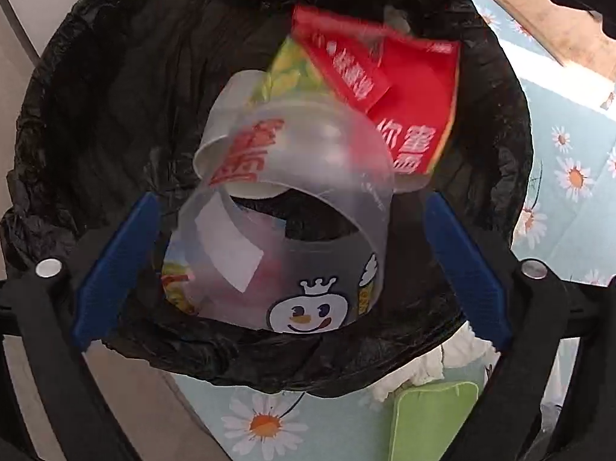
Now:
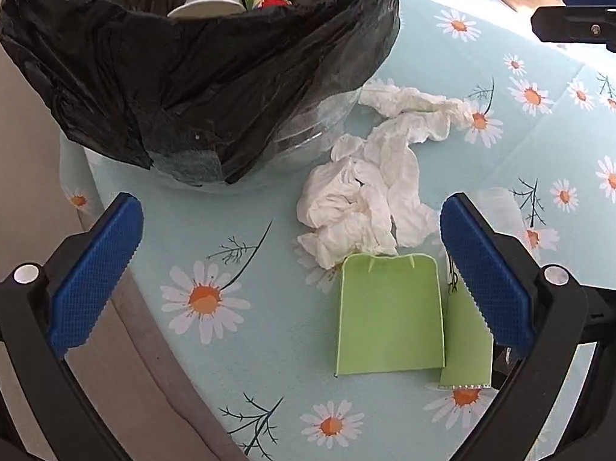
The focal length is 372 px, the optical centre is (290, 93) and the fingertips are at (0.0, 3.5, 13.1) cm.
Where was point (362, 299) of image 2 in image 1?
[413, 424]
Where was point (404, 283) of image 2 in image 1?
[449, 409]
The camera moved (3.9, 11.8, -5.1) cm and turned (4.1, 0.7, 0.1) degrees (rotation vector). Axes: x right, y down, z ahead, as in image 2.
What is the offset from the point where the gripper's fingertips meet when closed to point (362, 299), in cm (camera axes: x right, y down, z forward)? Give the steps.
Match in image 1: (413, 424)
Lens distortion: too large to triangulate
Estimated depth ≈ 20.6 cm
Right of the camera ≈ 4.6 cm
Down from the camera ≈ 13.1 cm
Offset = (right, down, depth) − fingertips = (4.6, 13.1, 20.6) − (0.0, 3.5, 13.1) = (4.6, 9.6, 7.5) cm
Between the fingers? no
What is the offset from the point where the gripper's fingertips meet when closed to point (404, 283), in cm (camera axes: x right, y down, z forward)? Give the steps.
Match in image 1: (449, 409)
Lens distortion: too large to triangulate
Estimated depth ≈ 21.6 cm
Right of the camera ≈ 7.6 cm
Down from the camera ≈ 12.7 cm
Offset = (right, down, depth) − fingertips = (7.6, 12.7, 21.6) − (0.0, 3.5, 13.1) = (7.6, 9.2, 8.5) cm
Between the fingers? no
